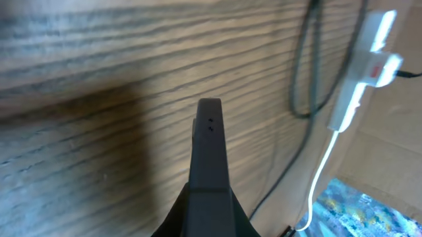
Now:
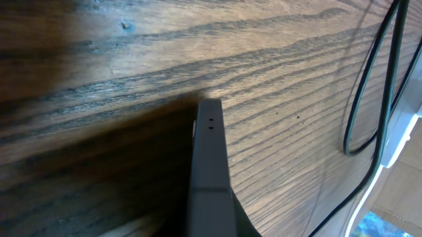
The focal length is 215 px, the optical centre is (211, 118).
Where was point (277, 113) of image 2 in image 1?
[212, 67]
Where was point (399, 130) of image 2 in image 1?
[345, 96]
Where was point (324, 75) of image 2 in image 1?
[257, 35]
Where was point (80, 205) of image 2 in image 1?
[19, 131]
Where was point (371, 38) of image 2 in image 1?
[304, 4]
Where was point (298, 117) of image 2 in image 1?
[236, 73]
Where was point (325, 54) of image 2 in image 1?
[255, 15]
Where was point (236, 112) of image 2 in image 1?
[167, 60]
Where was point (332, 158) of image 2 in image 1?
[283, 120]
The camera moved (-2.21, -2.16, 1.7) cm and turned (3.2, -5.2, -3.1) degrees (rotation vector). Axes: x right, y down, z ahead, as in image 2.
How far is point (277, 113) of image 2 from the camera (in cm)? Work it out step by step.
Match in image 1: (212, 67)
Lens distortion: small
Without the rotation = (212, 67) rotated by (-3.2, 5.2, 3.1) degrees = (234, 80)
Parallax in x = 234 − 277 = -43 px
Pixels from centre = 234 − 211 = 23 px
Depth = (focal length × move right − pixels from centre × move ahead) ÷ parallax = (215 × (-2.21) − 23 × 1.7) ÷ (-43) = (-475.15 − 39.1) ÷ (-43) = -514.25 ÷ (-43) = 12.0 cm
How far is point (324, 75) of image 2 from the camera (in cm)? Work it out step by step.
Match in image 1: (257, 35)
Lens distortion: small
Without the rotation = (257, 35) rotated by (-3.2, 5.2, 3.1) degrees = (281, 50)
Parallax in x = 281 − 324 = -43 px
Pixels from centre = 281 − 211 = 70 px
Depth = (focal length × move right − pixels from centre × move ahead) ÷ parallax = (215 × (-2.21) − 70 × 1.7) ÷ (-43) = (-475.15 − 119) ÷ (-43) = -594.15 ÷ (-43) = 13.8 cm
